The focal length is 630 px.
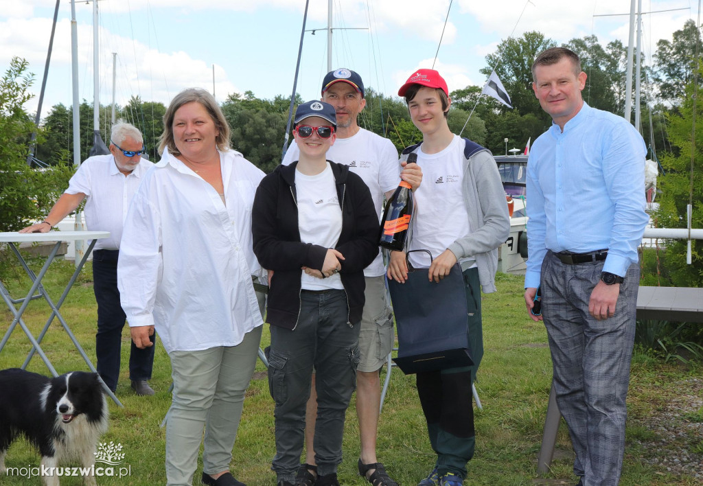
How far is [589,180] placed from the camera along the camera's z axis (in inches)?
108

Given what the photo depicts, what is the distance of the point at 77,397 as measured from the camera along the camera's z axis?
3367 millimetres

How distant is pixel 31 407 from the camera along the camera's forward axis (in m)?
3.38

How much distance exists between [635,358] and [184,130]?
4297mm

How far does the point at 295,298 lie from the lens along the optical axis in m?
2.97

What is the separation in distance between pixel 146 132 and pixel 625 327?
55.4 metres

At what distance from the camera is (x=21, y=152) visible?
6734 millimetres

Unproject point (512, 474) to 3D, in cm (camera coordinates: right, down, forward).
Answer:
(88, 127, 344)

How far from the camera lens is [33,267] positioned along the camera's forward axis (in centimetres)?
765

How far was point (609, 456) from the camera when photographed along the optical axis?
2750 millimetres

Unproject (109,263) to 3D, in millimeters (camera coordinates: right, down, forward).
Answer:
(-1896, 164, 4934)

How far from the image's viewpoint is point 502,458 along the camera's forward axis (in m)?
3.67

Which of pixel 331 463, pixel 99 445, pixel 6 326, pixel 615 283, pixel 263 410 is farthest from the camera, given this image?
pixel 6 326

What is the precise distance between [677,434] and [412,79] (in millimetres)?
2702

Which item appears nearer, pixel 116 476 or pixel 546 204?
pixel 546 204

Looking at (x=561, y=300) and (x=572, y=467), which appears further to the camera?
(x=572, y=467)

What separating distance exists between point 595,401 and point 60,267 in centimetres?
877

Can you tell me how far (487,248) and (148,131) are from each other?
60.0 metres

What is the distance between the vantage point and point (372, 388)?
338 cm

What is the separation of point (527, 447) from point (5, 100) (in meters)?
6.24

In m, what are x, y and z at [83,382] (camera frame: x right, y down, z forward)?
(-1.45, 0.75, 3.40)

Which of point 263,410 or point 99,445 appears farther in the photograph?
point 263,410

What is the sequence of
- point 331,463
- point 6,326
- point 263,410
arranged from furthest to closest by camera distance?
point 6,326 → point 263,410 → point 331,463
